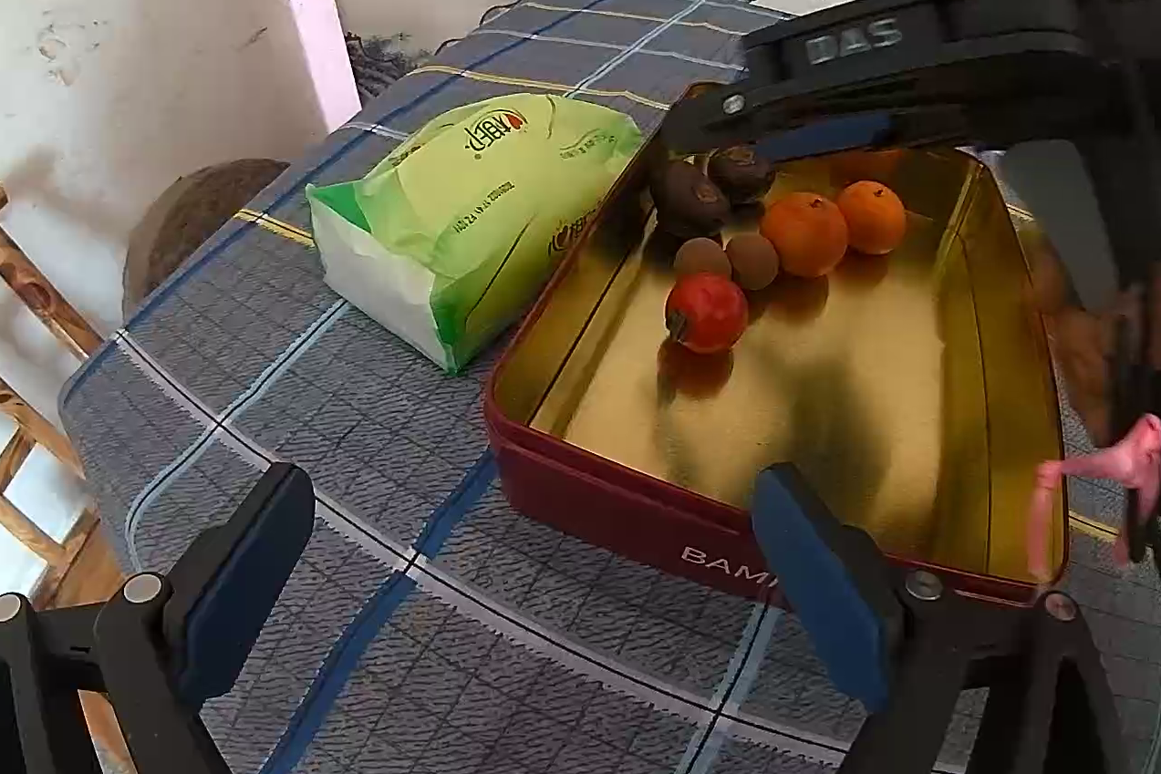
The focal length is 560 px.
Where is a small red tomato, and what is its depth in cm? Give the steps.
Pixel: (707, 314)
Edges: (706, 273), (706, 353)
Apparent span = 353 - 273 = 80 px
Actual span: about 3.0 cm
Depth = focal length * actual span / apparent span = 560 * 3.0 / 80 = 21.0 cm
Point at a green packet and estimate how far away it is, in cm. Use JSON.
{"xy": [458, 228], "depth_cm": 19.5}
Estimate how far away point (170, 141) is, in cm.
72.1
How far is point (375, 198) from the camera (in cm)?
20.1
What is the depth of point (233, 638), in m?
0.066
